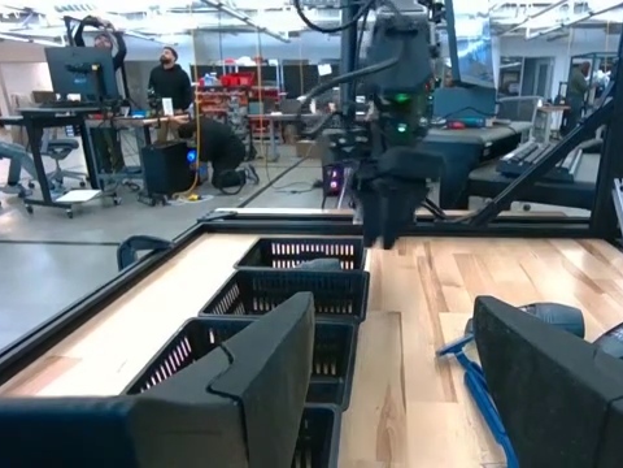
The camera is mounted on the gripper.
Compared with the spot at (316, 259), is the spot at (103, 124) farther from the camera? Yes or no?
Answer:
yes
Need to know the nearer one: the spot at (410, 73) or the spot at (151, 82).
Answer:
The spot at (410, 73) is in front.
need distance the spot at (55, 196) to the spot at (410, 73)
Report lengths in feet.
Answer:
I get 13.2 ft.
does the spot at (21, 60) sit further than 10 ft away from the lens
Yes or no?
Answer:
yes
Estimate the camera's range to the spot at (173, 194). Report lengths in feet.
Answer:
It's 12.5 ft away.
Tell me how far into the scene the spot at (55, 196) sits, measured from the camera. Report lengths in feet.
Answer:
It's 12.2 ft away.
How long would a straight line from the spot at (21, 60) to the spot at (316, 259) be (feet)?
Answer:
Approximately 15.8 ft.
